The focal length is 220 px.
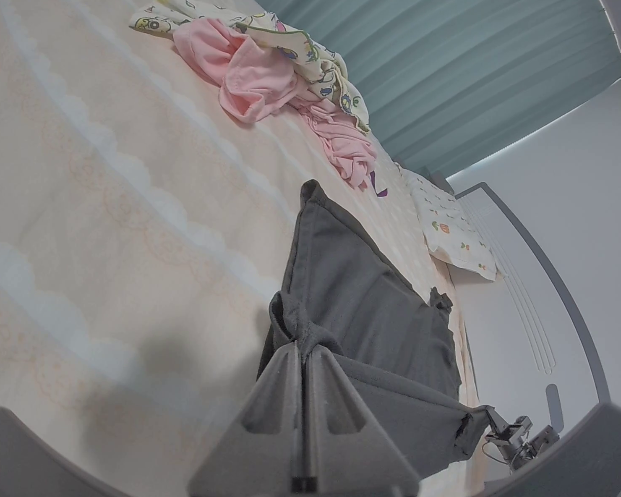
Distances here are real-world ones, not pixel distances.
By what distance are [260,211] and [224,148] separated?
59 millimetres

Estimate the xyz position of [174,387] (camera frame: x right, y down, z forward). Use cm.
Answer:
(-5.8, 6.1, 7.5)

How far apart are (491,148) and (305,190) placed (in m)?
1.838

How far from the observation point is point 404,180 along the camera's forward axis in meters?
1.060

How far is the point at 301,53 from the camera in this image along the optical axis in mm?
187

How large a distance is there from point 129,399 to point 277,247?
5.04 inches

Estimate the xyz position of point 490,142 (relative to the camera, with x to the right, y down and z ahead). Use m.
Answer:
(1.334, -0.756, 1.219)

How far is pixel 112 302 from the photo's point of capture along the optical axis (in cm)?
6.9

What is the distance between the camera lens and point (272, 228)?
0.164m

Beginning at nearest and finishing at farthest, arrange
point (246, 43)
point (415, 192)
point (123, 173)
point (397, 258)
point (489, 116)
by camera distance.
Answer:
point (123, 173)
point (246, 43)
point (397, 258)
point (415, 192)
point (489, 116)

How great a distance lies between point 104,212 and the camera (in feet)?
0.250

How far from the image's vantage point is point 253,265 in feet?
0.452

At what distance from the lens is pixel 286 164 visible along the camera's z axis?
8.59 inches

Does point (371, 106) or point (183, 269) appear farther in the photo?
point (371, 106)

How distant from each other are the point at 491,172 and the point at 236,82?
1646mm

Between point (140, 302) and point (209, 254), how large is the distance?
0.150 feet

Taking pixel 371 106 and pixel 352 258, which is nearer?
pixel 352 258

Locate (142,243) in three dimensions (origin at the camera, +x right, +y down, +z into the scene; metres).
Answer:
(-0.080, -0.001, 0.088)

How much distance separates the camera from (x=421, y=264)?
553 mm

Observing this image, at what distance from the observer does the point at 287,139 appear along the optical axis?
0.243m

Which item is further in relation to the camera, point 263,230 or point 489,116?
point 489,116

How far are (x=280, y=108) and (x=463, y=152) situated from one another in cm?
167.0

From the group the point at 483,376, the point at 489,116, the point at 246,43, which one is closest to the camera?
the point at 246,43
